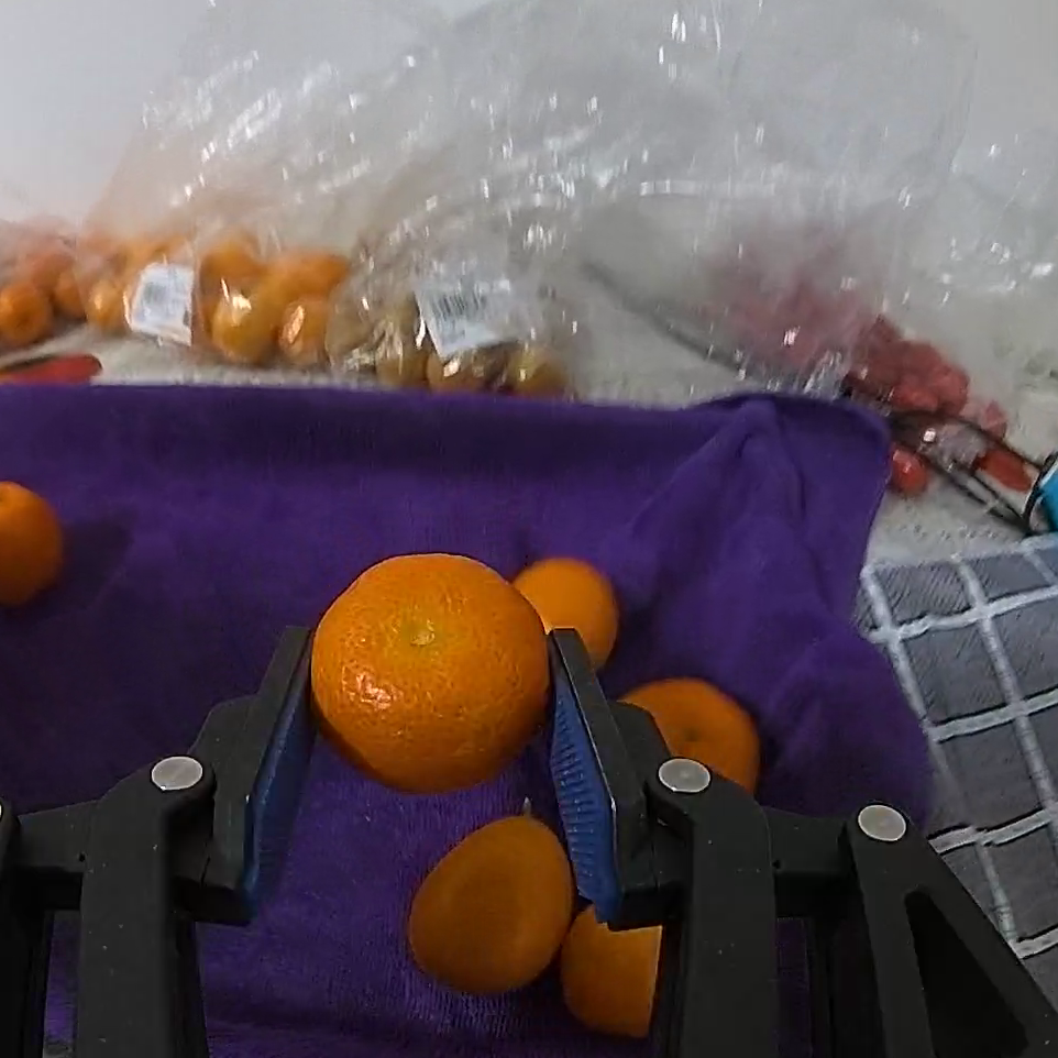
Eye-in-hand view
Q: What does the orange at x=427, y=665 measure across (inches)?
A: 1.5
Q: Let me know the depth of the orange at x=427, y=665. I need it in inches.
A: 3.8
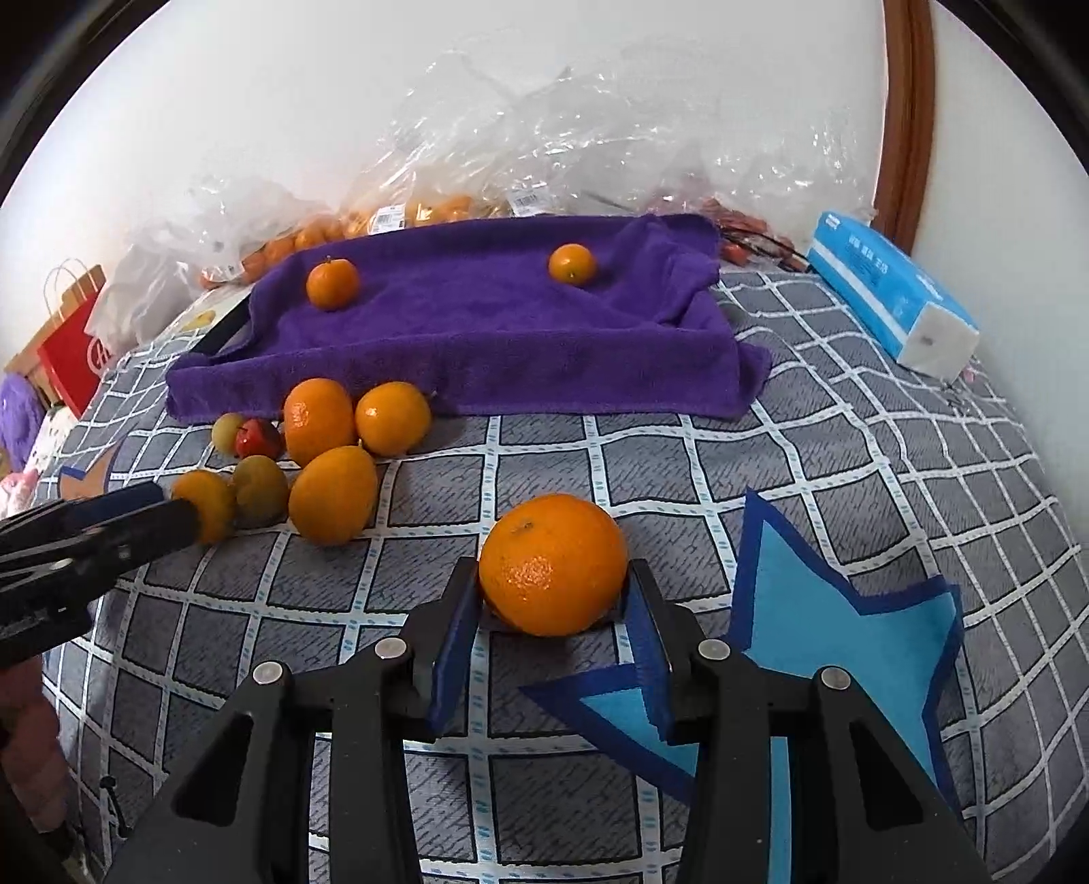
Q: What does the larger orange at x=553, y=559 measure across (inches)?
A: 1.6
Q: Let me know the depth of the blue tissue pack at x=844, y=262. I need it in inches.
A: 9.7
